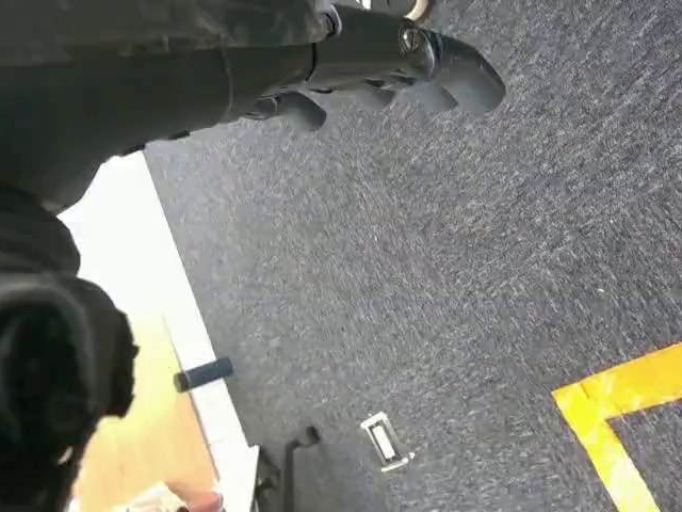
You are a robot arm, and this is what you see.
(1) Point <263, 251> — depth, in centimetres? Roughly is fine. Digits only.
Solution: 115
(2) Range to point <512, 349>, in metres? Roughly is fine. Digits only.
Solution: 0.64
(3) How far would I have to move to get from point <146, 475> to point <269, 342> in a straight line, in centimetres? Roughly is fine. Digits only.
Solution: 55
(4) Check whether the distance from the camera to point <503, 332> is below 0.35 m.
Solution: No
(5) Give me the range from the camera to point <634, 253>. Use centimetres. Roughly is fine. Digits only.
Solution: 49
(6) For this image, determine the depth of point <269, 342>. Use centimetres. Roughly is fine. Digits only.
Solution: 119
